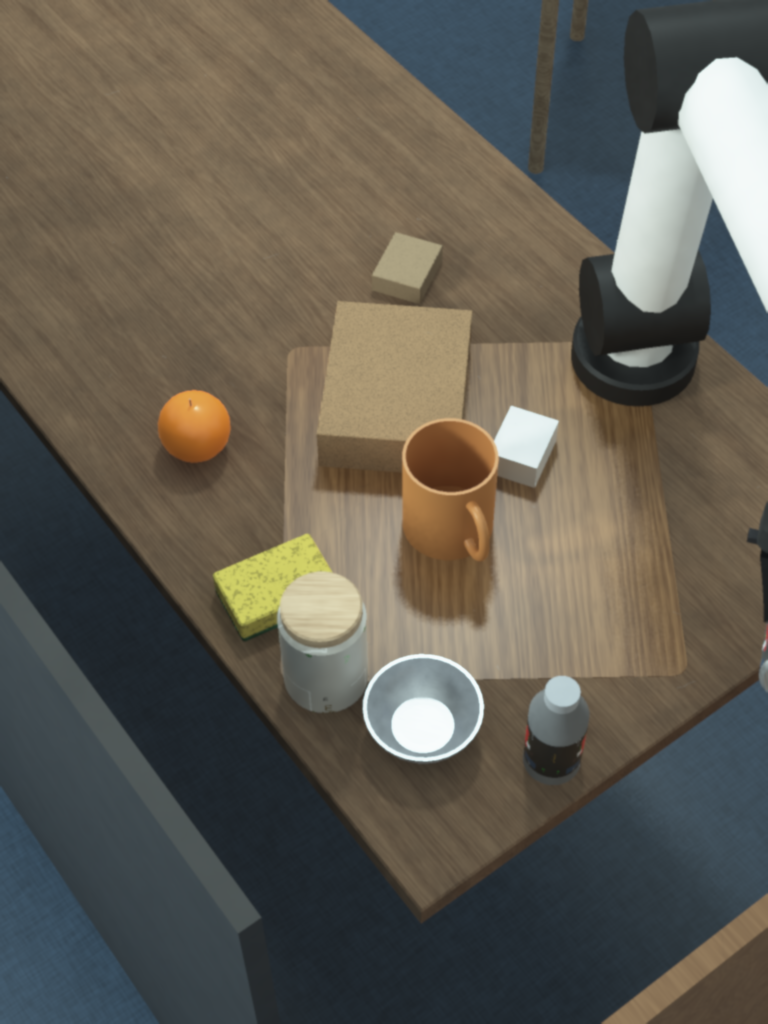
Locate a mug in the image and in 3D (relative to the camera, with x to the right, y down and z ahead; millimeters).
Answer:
[449, 468], at (66, -44, 1675)

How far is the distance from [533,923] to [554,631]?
73.7 cm

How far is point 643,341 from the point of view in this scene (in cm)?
169.7

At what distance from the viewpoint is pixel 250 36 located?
2.115 m

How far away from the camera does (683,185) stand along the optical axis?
1502 millimetres

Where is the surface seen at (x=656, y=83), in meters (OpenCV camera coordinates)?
(0.225, -0.353, 1.374)

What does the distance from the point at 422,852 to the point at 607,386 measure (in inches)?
21.59

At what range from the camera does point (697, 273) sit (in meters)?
1.677

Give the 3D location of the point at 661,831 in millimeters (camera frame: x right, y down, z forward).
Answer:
(379, 436, 2276)

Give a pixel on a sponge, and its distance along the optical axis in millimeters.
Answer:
(265,584), 1600 millimeters

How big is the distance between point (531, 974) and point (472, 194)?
3.275 feet

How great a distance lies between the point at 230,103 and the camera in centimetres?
204.3

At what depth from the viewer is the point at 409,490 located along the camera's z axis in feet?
5.228

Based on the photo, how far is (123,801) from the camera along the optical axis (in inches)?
52.52

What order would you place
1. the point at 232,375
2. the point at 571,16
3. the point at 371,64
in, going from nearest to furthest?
the point at 232,375, the point at 371,64, the point at 571,16

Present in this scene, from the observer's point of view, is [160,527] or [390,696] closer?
[390,696]

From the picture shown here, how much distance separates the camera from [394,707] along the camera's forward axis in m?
1.551

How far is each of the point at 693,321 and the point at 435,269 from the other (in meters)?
0.323
